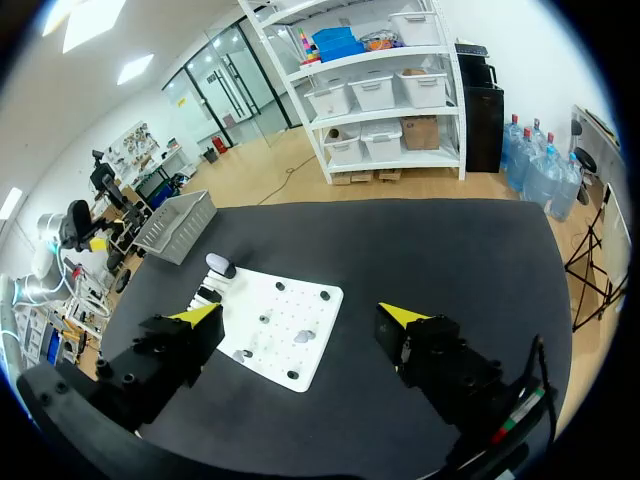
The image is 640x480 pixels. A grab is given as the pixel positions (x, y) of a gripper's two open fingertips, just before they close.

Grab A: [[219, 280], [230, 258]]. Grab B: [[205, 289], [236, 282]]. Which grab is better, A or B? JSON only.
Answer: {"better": "A", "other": "misses"}

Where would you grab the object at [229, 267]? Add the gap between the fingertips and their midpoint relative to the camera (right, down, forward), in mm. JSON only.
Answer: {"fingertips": [[209, 272], [239, 264]], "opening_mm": 80, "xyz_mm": [-162, 69, 387]}

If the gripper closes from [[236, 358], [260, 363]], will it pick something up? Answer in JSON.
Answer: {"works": true}

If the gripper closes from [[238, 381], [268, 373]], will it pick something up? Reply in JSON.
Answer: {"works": false, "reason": "misses"}

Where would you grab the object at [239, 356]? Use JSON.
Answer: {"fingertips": [[233, 365], [261, 353]]}

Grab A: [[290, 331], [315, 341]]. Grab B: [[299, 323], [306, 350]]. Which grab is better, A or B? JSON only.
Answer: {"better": "B", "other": "slips"}

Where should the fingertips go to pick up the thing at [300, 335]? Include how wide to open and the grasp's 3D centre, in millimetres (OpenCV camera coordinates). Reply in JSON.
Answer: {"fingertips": [[302, 317], [304, 356]], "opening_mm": 57, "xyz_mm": [-5, 138, 260]}

